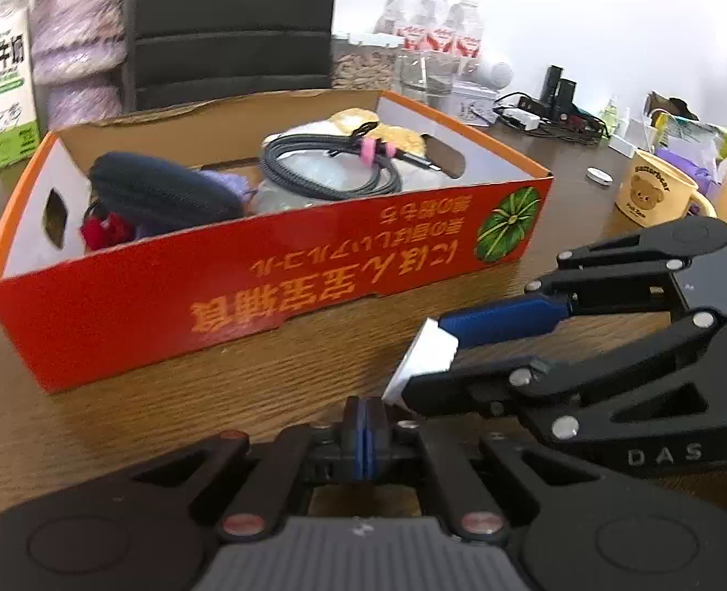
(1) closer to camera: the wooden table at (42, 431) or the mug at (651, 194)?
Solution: wooden table
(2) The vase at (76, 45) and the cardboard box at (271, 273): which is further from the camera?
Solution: vase
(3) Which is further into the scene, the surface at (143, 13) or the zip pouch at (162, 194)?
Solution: surface at (143, 13)
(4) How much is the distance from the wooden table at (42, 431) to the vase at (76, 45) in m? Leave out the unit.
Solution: 0.436
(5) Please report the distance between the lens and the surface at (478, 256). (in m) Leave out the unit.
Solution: 0.260
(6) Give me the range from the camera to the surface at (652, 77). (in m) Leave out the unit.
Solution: 0.872
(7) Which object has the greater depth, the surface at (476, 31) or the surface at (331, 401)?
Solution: surface at (476, 31)
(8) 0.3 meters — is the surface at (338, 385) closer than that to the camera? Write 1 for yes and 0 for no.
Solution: 1
